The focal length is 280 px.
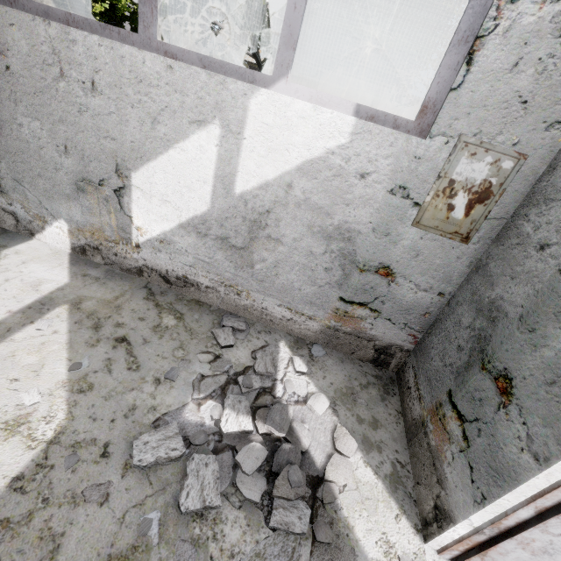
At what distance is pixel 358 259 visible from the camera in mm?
3104

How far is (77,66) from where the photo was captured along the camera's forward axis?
280 centimetres

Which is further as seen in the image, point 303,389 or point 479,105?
point 303,389

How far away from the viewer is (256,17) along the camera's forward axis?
9.20m

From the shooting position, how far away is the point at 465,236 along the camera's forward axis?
2730 millimetres

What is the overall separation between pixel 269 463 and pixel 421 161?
9.74ft

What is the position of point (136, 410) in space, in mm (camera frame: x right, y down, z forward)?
(-1270, 1147, 2471)

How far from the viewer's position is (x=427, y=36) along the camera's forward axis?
6148mm

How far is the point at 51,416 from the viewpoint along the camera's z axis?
89.0 inches

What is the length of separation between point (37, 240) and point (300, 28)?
4325 mm

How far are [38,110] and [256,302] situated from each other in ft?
10.7

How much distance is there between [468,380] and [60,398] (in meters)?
3.46

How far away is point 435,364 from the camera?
292 cm

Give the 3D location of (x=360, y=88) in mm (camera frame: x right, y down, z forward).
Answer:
(5911, -14180, 20672)

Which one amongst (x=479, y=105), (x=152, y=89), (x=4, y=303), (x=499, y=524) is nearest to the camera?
(x=499, y=524)

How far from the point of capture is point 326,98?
2.50 meters

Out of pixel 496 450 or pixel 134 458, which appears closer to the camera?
pixel 496 450

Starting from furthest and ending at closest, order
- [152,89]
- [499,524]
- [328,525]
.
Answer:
[152,89], [328,525], [499,524]

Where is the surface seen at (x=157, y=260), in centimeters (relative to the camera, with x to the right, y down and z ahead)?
(-164, -26, 374)

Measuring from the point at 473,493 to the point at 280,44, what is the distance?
148 inches

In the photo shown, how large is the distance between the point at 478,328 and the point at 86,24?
15.0 feet

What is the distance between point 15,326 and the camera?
9.29 feet

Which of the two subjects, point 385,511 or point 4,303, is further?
point 4,303
